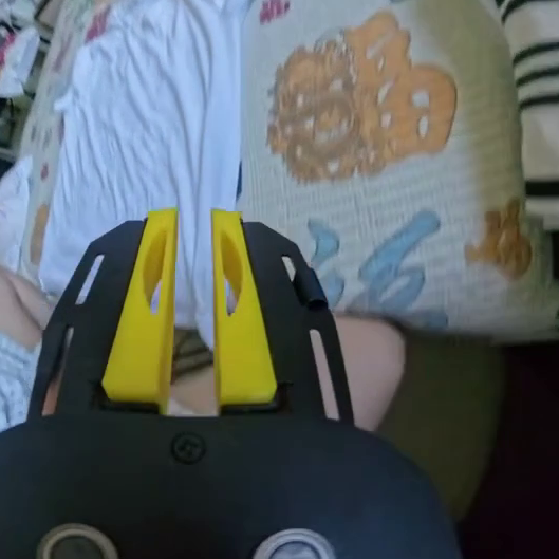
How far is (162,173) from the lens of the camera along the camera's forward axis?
1.175 feet

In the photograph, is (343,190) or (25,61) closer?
(343,190)

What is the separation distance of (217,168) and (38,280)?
55.0cm

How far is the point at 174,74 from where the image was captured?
1.131ft

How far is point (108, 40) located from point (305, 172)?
0.613 m

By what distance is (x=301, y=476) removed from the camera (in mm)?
50

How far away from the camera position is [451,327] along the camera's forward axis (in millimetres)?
231

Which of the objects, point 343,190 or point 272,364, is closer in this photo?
point 272,364

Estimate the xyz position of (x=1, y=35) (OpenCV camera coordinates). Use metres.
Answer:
(-1.646, -1.479, 0.828)

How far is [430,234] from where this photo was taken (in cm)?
23.0

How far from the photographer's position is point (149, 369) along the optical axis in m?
0.063

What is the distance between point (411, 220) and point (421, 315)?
0.250 ft

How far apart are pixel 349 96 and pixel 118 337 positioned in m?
0.285

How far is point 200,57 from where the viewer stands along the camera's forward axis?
326 millimetres

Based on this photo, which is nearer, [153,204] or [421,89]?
[421,89]

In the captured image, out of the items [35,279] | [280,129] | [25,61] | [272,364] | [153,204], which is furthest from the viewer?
[25,61]

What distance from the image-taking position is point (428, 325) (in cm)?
24.1

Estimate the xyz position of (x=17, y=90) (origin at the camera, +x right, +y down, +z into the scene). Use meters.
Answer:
(-1.275, -0.918, 0.864)

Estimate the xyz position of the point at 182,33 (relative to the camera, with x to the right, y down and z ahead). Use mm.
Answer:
(-132, -386, 343)

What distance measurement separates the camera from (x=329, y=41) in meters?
0.254

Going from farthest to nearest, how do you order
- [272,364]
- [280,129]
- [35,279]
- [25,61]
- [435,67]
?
[25,61], [35,279], [280,129], [435,67], [272,364]

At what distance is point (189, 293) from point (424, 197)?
263 millimetres

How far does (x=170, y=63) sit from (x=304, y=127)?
0.268 meters
